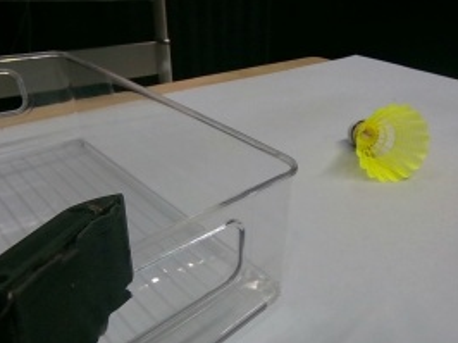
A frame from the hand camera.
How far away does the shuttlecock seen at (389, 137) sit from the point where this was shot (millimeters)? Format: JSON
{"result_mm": 326}

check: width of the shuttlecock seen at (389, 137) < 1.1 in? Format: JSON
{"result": false}

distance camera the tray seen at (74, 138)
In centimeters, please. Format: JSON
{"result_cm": 34}

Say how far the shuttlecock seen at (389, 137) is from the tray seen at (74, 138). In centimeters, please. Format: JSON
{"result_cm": 28}

